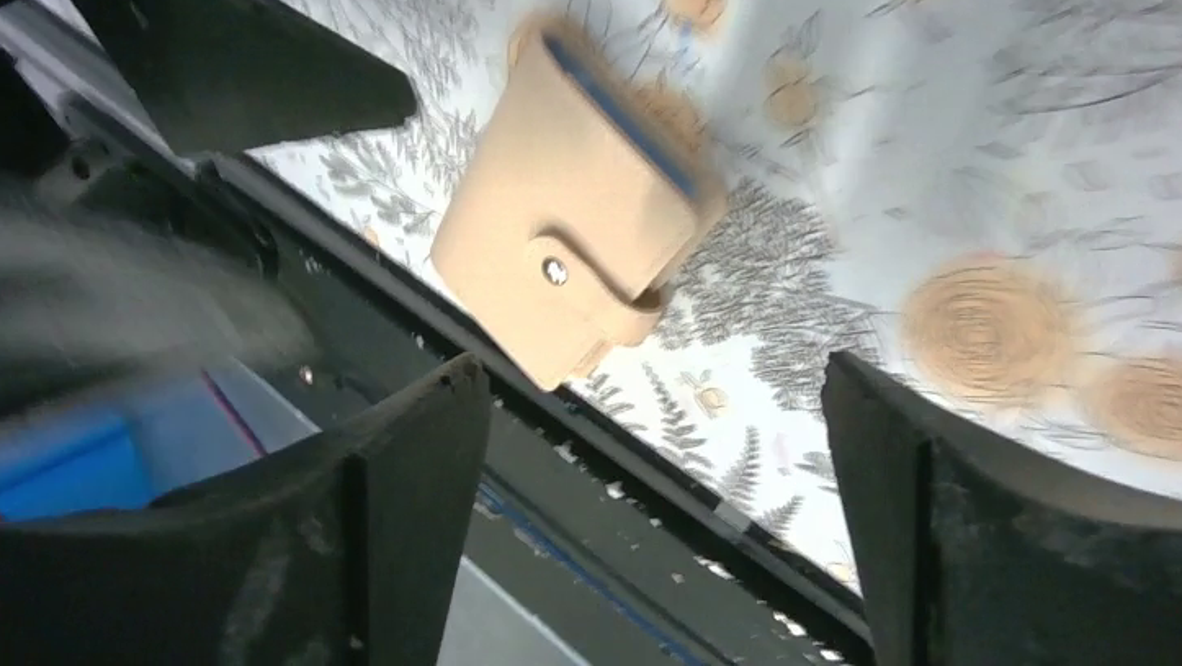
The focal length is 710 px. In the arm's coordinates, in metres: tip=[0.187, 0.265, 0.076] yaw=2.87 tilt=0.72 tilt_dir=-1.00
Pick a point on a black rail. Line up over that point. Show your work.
Black rail: pixel (648, 527)
Spot straight below the gripper: (791, 260)
Gap right in the image ≈ -0.053 m
Gap up in the image ≈ -0.129 m
Image right, in the arm's axes = (cos(yaw), sin(yaw)) = (cos(2.87), sin(2.87)) = (-0.963, 0.268)
Image up, in the arm's axes = (-sin(yaw), cos(yaw)) = (-0.268, -0.963)
Move = gap right · image right + gap up · image up = -0.053 · (-0.963, 0.268) + (-0.129) · (-0.268, -0.963) = (0.086, 0.110) m
New position = tip + move = (0.187, 0.265) + (0.086, 0.110) = (0.273, 0.375) m
Length of the move = √(0.086² + 0.110²) = 0.140 m
Lined up before moving (within 0.02 m)? 0.140 ≥ 0.02, so no
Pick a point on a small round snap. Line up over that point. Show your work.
Small round snap: pixel (555, 272)
Spot straight below the gripper: (791, 260)
Gap right in the image ≈ -0.074 m
Gap up in the image ≈ -0.014 m
Image right, in the arm's axes = (cos(yaw), sin(yaw)) = (cos(2.87), sin(2.87)) = (-0.963, 0.268)
Image up, in the arm's axes = (-sin(yaw), cos(yaw)) = (-0.268, -0.963)
Move = gap right · image right + gap up · image up = -0.074 · (-0.963, 0.268) + (-0.014) · (-0.268, -0.963) = (0.075, -0.006) m
New position = tip + move = (0.187, 0.265) + (0.075, -0.006) = (0.262, 0.259) m
Length of the move = √(0.075² + (-0.006)²) = 0.075 m
Lined up before moving (within 0.02 m)? 0.075 ≥ 0.02, so no
